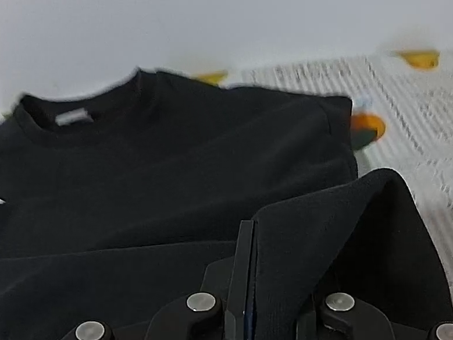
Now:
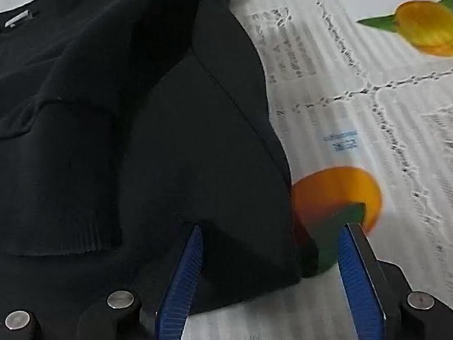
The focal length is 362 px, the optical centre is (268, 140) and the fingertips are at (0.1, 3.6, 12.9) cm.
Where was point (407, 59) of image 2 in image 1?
out of view
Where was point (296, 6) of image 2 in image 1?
[418, 185]
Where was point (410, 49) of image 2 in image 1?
out of view
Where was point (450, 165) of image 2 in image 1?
out of view
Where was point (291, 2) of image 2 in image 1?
[412, 177]
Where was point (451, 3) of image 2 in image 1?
out of view
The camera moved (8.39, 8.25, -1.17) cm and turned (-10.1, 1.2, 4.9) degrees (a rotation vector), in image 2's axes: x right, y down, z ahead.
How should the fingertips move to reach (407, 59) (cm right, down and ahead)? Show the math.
In image 1: out of view, so can't triangulate
Depth ~ 20.8 cm
Right of the camera ~ 8.6 cm
Down from the camera ~ -5.0 cm
From the fingertips = (right, down, depth) - fingertips = (8.6, -5.0, 20.8) - (0.1, 3.6, 12.9) = (8.5, -8.6, 7.9) cm
If I closed now, would that point be between the fingertips? no
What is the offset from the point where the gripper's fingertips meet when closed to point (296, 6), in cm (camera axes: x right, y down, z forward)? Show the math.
In image 1: (418, 185)
Lens distortion: too large to triangulate
Depth ~ 26.1 cm
Right of the camera ~ 2.1 cm
Down from the camera ~ -10.2 cm
From the fingertips = (right, down, depth) - fingertips = (2.1, -10.2, 26.1) - (0.1, 3.6, 12.9) = (2.0, -13.8, 13.2) cm
If I closed now, would that point be between the fingertips? no
